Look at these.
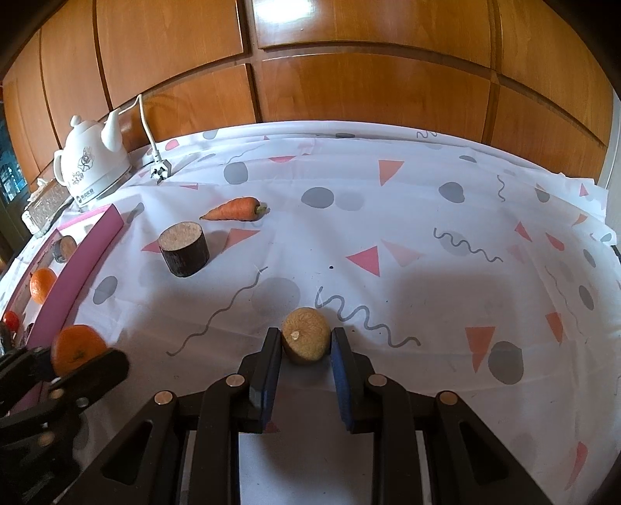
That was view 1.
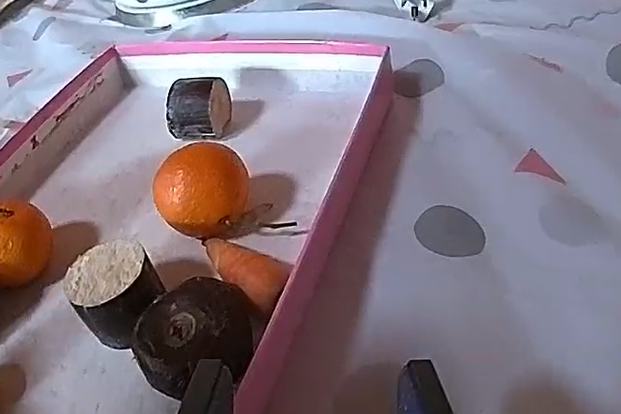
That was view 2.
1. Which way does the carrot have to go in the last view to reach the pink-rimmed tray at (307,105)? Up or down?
Up.
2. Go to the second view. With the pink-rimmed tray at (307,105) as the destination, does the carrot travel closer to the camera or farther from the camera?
Farther.
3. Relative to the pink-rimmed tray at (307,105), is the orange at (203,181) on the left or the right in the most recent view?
Left.
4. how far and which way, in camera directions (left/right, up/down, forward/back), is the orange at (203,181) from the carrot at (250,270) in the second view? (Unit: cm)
2.1 cm left; 3.4 cm up; 1.7 cm forward.
